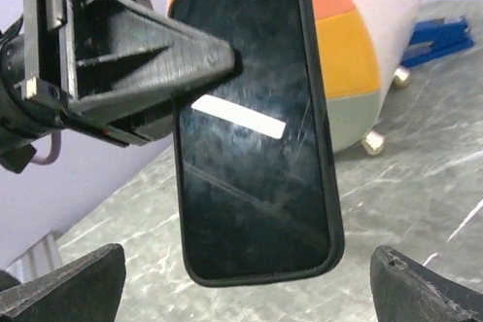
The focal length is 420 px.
Operator: How far do I shift left or right to line up with the phone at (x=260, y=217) (millimetres)?
Robot: 4 millimetres right
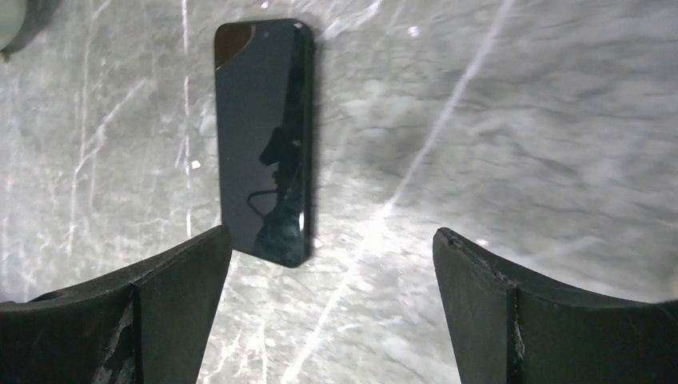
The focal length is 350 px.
Operator: How far do I shift left or right to line up with the phone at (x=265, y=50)?
A) 41 millimetres right
B) 41 millimetres left
Robot: B)
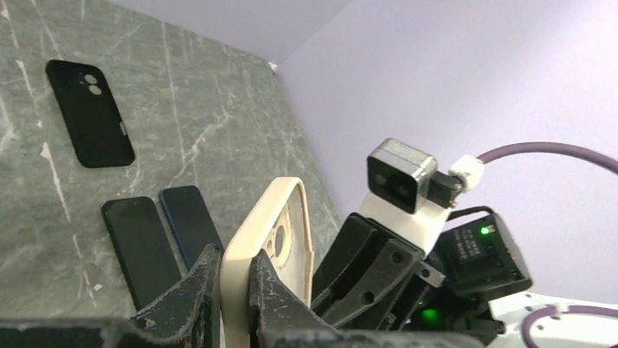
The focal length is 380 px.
Operator: How far do I shift left or right to line up with the phone at (x=94, y=122)?
A) 203 millimetres right
B) 203 millimetres left
Robot: B)
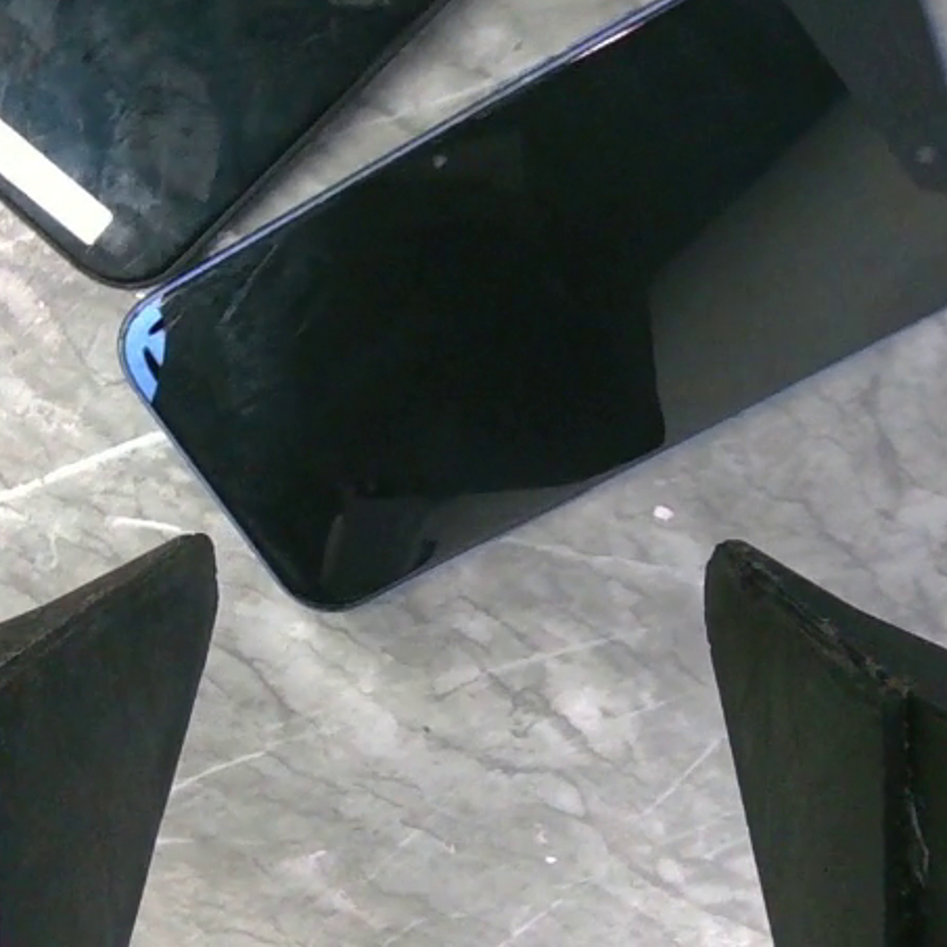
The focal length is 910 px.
Operator: How far do I shift left or right to line up with the phone at (x=697, y=214)?
A) 41 millimetres right
B) 41 millimetres left
Robot: A)
